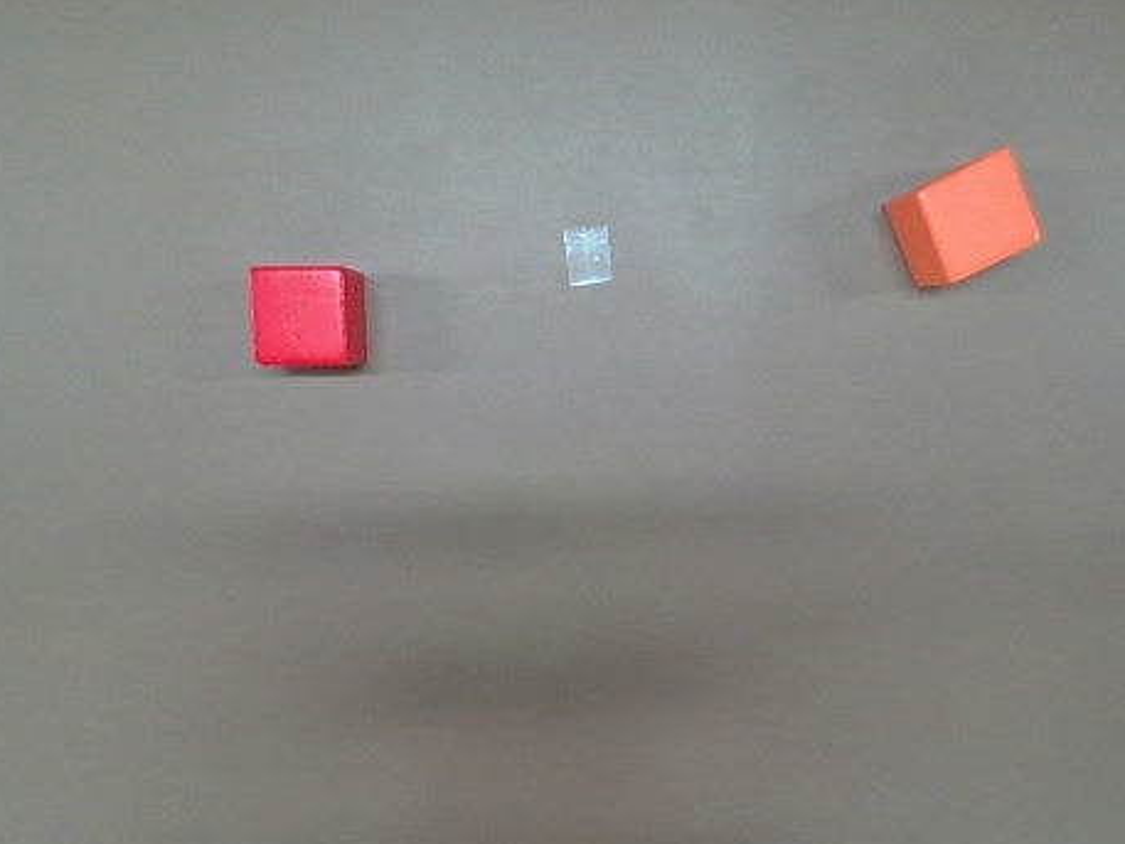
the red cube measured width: 6.1cm.
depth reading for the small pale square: 52.1cm.
